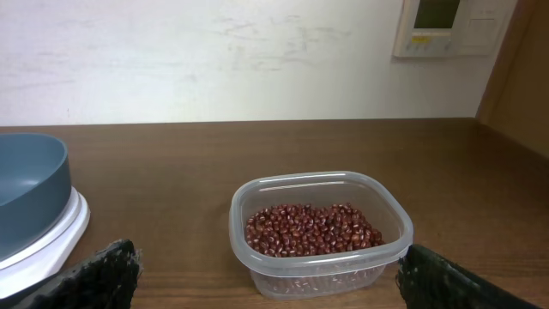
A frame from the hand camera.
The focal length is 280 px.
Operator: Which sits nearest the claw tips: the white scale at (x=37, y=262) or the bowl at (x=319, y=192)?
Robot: the bowl
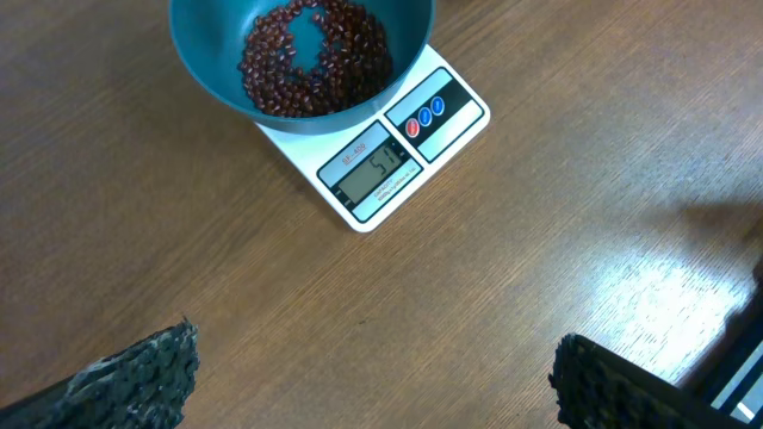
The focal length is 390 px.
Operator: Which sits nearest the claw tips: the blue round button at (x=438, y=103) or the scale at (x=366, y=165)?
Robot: the scale
